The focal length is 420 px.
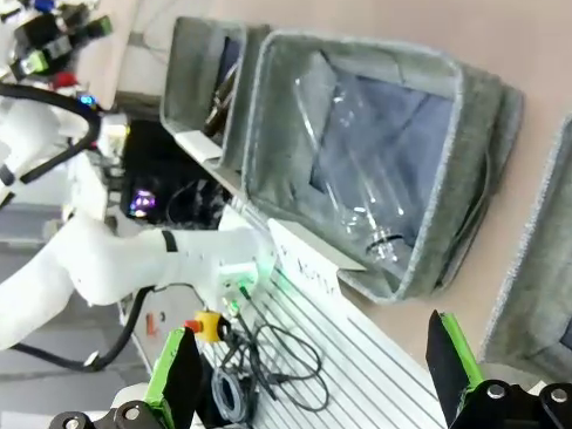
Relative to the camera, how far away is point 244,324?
917 millimetres

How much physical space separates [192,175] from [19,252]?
3.315 meters

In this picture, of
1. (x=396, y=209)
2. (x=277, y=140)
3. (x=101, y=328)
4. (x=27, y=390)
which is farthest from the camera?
(x=101, y=328)

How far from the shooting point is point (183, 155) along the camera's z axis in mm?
2027

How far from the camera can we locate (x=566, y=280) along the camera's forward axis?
0.296 meters

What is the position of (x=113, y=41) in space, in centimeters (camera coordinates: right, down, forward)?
(-76.7, -77.0, 168.8)

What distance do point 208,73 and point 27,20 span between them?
0.399 metres

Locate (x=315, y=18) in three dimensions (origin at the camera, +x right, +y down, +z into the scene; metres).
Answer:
(0.043, -0.294, 0.594)

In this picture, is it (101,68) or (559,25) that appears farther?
(101,68)

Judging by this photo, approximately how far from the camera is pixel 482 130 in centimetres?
32.2

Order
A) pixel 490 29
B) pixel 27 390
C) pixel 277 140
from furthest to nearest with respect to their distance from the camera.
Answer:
1. pixel 27 390
2. pixel 277 140
3. pixel 490 29

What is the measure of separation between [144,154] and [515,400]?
1.958 m

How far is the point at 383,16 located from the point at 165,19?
1.667 m

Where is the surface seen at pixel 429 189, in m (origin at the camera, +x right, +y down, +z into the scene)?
(0.148, -0.027, 0.425)

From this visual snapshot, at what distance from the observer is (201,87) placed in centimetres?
82.9

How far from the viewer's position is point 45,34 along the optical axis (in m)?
0.486

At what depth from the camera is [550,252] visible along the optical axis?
292mm

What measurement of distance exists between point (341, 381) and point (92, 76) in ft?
6.425

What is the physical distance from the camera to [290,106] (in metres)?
0.546

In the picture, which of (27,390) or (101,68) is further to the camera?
(27,390)

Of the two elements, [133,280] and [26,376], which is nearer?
[133,280]

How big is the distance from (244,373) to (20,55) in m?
0.768

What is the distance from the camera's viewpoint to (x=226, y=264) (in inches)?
35.51
